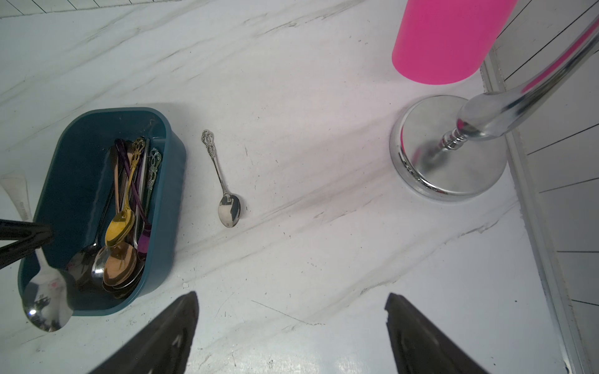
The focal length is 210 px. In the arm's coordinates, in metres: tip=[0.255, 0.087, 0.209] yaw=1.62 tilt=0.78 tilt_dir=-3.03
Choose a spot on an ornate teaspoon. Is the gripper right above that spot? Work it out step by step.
Ornate teaspoon: pixel (226, 194)
Going straight down, the gripper lands at: (301, 276)
Gap right in the image ≈ -0.111 m
Gap up in the image ≈ 0.106 m
Image right, in the arm's axes = (cos(yaw), sin(yaw)) = (cos(1.62), sin(1.62)) = (-0.049, 0.999)
Image up, in the arm's axes = (-sin(yaw), cos(yaw)) = (-0.999, -0.049)
Move = gap right × image right + gap up × image up = -0.111 × (-0.049, 0.999) + 0.106 × (-0.999, -0.049) = (-0.100, -0.116) m
New position = tip + move = (0.255, 0.087) + (-0.100, -0.116) = (0.155, -0.029) m
Length of the move = √((-0.100)² + (-0.116)²) = 0.153 m
Lined up (within 0.02 m)? 0.153 ≥ 0.02, so no
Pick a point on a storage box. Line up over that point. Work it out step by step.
Storage box: pixel (173, 182)
Going straight down, the gripper lands at: (301, 276)
Gap right in the image ≈ -0.177 m
Gap up in the image ≈ 0.115 m
Image right, in the arm's axes = (cos(yaw), sin(yaw)) = (cos(1.62), sin(1.62)) = (-0.049, 0.999)
Image up, in the arm's axes = (-sin(yaw), cos(yaw)) = (-0.999, -0.049)
Move = gap right × image right + gap up × image up = -0.177 × (-0.049, 0.999) + 0.115 × (-0.999, -0.049) = (-0.106, -0.182) m
New position = tip + move = (0.255, 0.087) + (-0.106, -0.182) = (0.149, -0.095) m
Length of the move = √((-0.106)² + (-0.182)²) = 0.211 m
Already lined up (within 0.02 m)? 0.211 ≥ 0.02, so no
